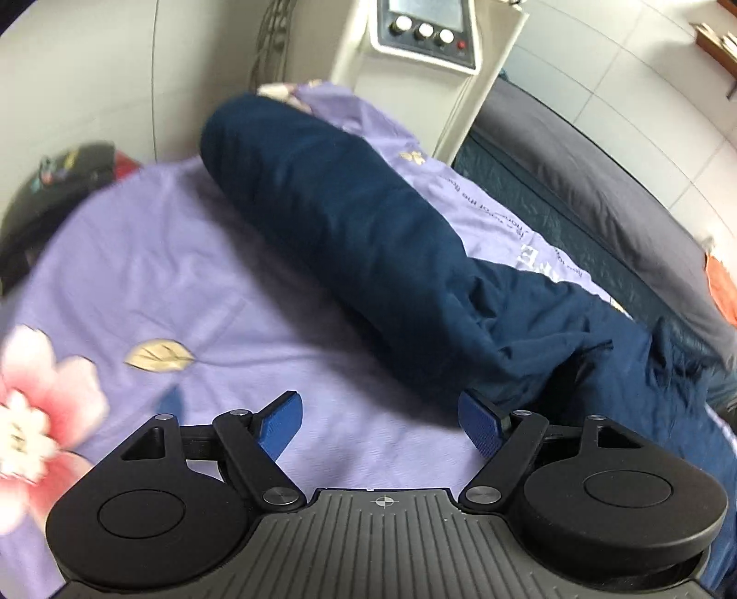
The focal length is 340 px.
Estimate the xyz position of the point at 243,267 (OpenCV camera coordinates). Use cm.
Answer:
(-12.0, -4.1, 28.3)

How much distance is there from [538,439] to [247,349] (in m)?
0.217

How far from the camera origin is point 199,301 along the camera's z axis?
0.828ft

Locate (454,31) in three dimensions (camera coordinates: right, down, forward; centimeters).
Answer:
(12.8, -49.4, 44.1)

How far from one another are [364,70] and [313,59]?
91 millimetres

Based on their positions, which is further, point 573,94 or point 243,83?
point 573,94

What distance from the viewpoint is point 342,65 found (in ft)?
1.350

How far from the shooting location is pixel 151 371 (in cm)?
20.8

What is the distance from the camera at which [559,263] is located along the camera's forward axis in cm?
44.7

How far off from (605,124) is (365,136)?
52.41 inches

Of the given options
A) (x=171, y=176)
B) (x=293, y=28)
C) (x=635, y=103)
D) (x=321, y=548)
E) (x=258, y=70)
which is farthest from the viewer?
(x=635, y=103)

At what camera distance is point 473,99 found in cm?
56.1

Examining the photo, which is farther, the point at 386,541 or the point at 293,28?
the point at 293,28

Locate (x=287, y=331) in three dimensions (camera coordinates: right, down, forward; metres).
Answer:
(-0.074, 0.013, 0.265)

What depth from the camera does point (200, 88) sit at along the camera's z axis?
0.601 m

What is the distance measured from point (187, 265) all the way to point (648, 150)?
164.2cm

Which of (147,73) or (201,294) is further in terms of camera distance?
(147,73)

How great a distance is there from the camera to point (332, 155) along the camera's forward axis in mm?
254

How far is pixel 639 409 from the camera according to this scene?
1.055ft

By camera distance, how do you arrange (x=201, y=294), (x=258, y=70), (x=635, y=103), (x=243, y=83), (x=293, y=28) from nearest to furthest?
(x=201, y=294), (x=293, y=28), (x=258, y=70), (x=243, y=83), (x=635, y=103)

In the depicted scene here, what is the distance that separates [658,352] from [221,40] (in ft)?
3.326

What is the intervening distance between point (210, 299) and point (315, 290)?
91 mm

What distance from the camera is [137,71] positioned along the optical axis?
45.2cm
